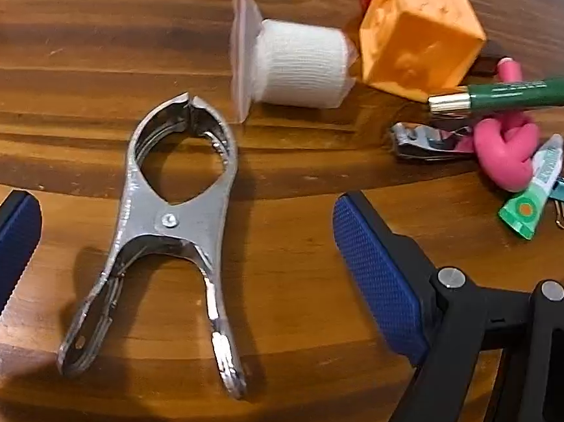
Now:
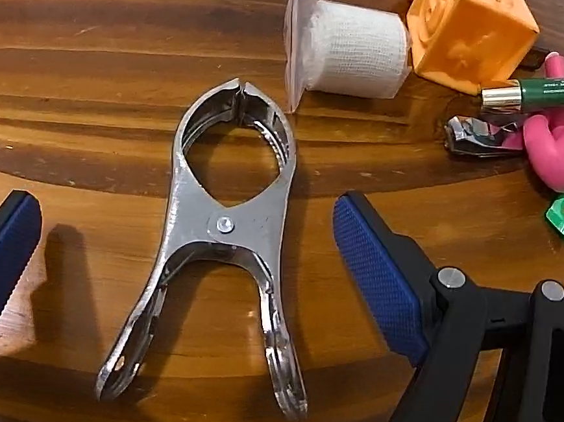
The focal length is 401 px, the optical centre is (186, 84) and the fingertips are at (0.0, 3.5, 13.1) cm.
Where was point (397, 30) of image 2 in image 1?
[338, 44]
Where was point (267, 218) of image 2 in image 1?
[206, 215]
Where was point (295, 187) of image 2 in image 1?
[237, 189]
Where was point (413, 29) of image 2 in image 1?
[364, 42]
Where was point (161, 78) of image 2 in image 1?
[122, 94]
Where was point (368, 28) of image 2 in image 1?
[309, 44]
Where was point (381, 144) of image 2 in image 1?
[327, 150]
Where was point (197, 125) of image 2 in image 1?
[152, 135]
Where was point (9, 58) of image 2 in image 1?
out of view
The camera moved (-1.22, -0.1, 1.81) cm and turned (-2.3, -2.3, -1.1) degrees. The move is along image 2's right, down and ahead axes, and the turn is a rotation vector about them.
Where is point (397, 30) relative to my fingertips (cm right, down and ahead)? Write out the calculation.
Same point in image 1: (338, 44)
Lens distortion: too large to triangulate
Depth ≈ 14.8 cm
Right of the camera ≈ 8.7 cm
Down from the camera ≈ -2.3 cm
From the fingertips = (right, down, depth) - fingertips = (8.7, -2.3, 14.8) - (0.0, 3.5, 13.1) = (8.7, -5.8, 1.7) cm
Would closing now pinch that exact spot? no
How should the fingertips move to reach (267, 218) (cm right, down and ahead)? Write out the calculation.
Same point in image 1: (206, 215)
Lens distortion: too large to triangulate
Depth ≈ 11.1 cm
Right of the camera ≈ 2.4 cm
Down from the camera ≈ 3.9 cm
From the fingertips = (right, down, depth) - fingertips = (2.4, 3.9, 11.1) - (0.0, 3.5, 13.1) = (2.4, 0.4, -2.0) cm
Would closing now pinch that exact spot? maybe
